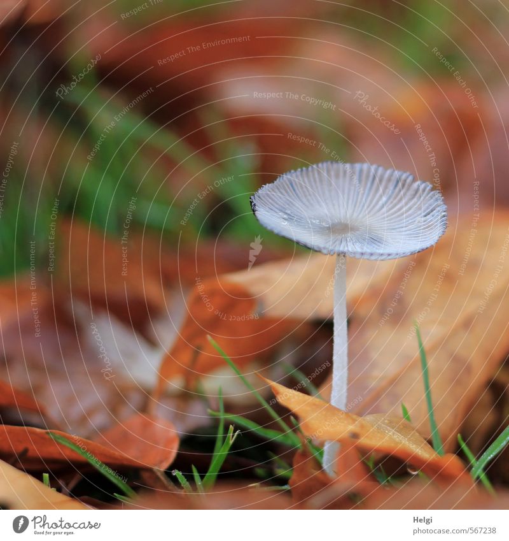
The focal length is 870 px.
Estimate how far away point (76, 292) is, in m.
0.16
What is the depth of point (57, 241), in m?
0.16
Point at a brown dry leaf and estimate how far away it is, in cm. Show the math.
Position in the image: (367, 433)
Edges: (266, 380), (464, 471)
Size in pixels = √((464 − 266)² + (471 − 380)²) = 218 px
Real size ≈ 3.3 cm
Depth = focal length × real size / size in pixels = 870 × 3.3 / 218 = 13.2 cm
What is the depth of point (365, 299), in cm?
15.0
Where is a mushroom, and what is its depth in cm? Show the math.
Position in the image: (350, 230)
Edges: (329, 473), (357, 164)
Size in pixels = √((357 − 329)² + (473 − 164)²) = 310 px
Real size ≈ 4.7 cm
Depth = focal length × real size / size in pixels = 870 × 4.7 / 310 = 13.2 cm
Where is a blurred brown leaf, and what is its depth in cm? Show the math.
Position in the image: (224, 327)
Edges: (161, 363), (294, 320)
Size in pixels = √((294 − 161)² + (363 − 320)²) = 140 px
Real size ≈ 2.4 cm
Depth = focal length × real size / size in pixels = 870 × 2.4 / 140 = 14.9 cm
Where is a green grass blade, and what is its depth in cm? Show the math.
Position in the image: (429, 397)
Edges: (416, 323), (440, 455)
Size in pixels = √((440 − 416)² + (455 − 323)²) = 134 px
Real size ≈ 2.1 cm
Depth = focal length × real size / size in pixels = 870 × 2.1 / 134 = 13.6 cm
